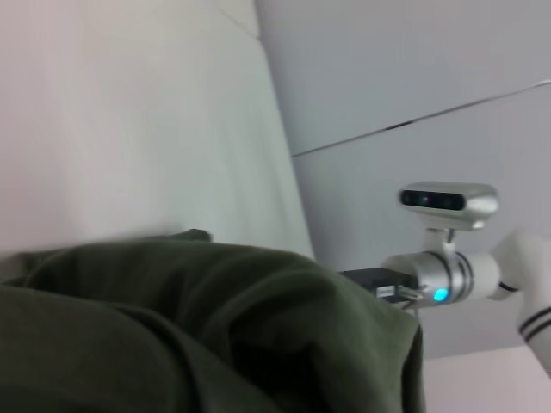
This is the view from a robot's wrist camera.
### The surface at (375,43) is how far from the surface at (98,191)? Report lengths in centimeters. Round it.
About 59 cm.

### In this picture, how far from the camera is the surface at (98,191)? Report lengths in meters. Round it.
The camera is 0.38 m from the surface at (98,191).

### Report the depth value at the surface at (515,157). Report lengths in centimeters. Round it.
Estimated at 78 cm.

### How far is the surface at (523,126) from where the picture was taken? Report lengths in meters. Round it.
About 0.77 m from the camera.

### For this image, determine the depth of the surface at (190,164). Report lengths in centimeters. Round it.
The camera is 53 cm from the surface at (190,164).

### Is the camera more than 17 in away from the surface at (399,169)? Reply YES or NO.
YES

